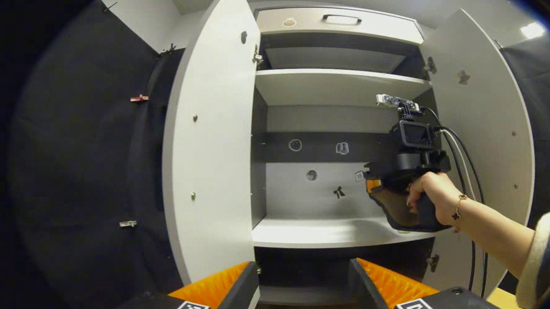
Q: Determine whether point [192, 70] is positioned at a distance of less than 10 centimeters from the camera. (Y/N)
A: N.
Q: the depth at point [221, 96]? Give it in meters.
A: 0.294
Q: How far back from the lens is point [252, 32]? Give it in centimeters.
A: 41.4
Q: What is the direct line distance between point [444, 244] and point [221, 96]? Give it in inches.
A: 22.5
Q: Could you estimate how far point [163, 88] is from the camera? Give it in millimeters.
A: 998
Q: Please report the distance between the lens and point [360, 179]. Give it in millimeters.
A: 637
